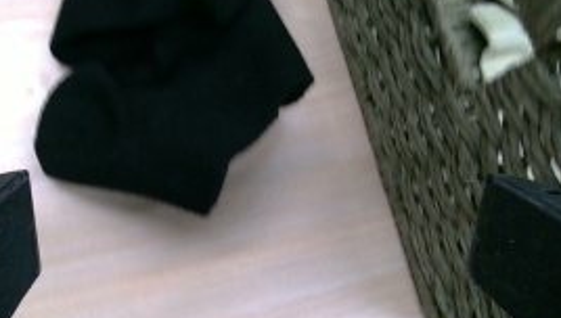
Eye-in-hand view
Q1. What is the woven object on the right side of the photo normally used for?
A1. It is normally used for storing or carrying things.

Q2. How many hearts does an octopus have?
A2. Three hearts

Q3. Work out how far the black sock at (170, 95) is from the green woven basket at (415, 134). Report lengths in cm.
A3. Roughly 11.1 centimeters in a straight line.

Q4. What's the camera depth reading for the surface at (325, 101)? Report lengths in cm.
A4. It's 23.7 centimeters away.

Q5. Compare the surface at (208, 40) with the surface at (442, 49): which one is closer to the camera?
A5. The nearer one is the surface at (442, 49).

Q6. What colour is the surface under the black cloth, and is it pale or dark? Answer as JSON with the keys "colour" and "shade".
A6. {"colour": "pinkish beige", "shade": "pale"}

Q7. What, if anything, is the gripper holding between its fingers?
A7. Nothing

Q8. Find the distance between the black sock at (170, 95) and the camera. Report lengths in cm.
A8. About 21.1 centimeters.

